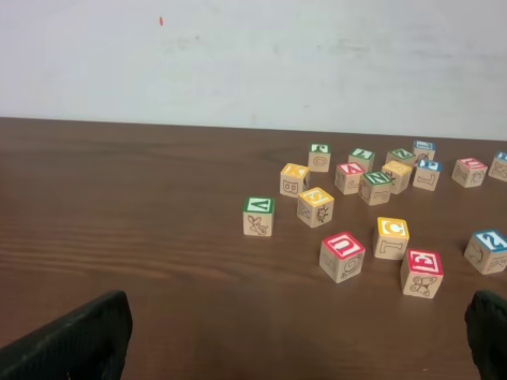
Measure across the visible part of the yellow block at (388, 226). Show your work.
Real size ≈ 3.0 cm
Opposite edges: (377, 225), (407, 229)
Apparent size = √((407 − 377)² + (229 − 225)²) = 30 px
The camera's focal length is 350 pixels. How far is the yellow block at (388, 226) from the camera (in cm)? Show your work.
Depth = focal length × real size ÷ apparent size = 350 × 3.0 ÷ 30 = 35.0 cm
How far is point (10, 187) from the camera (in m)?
0.430
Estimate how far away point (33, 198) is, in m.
0.412
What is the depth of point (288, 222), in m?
0.397
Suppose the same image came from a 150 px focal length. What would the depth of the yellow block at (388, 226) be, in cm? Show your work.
Depth = focal length × real size ÷ apparent size = 150 × 3.0 ÷ 30 = 15.0 cm
